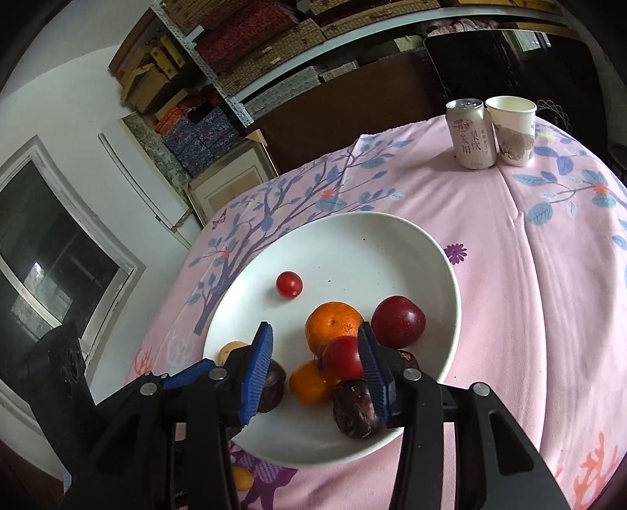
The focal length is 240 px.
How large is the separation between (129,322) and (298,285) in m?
1.221

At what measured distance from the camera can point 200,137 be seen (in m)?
1.169

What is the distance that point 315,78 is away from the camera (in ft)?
2.758

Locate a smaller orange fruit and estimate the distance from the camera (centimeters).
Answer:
(310, 383), 15.5 centimeters

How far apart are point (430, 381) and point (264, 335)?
74 mm

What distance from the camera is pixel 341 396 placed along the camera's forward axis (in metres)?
0.132

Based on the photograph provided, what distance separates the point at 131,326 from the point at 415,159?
1376 millimetres

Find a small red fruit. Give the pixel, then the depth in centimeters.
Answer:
(342, 358), 13.6 centimeters

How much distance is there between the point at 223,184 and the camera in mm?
1220

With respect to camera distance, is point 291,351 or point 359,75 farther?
point 359,75

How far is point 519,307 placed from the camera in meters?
0.136

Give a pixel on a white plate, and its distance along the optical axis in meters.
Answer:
(392, 251), 0.228 meters

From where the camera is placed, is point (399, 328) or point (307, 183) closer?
point (399, 328)

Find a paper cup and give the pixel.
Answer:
(511, 130)

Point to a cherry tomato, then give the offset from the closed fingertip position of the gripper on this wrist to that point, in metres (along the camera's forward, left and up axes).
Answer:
[289,285], offset (0.120, 0.028, 0.018)

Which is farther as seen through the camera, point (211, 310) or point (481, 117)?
point (211, 310)

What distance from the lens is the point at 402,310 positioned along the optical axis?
0.151 meters

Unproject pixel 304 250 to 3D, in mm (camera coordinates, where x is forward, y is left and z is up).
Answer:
(291, 13, 21)

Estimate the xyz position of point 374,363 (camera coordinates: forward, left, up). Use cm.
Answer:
(8.7, -2.3, -3.7)

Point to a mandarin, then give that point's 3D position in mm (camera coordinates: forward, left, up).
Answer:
(333, 324), at (169, -13, -40)

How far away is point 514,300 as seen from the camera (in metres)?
0.141

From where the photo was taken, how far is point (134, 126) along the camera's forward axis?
995mm

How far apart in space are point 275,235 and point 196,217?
1312mm
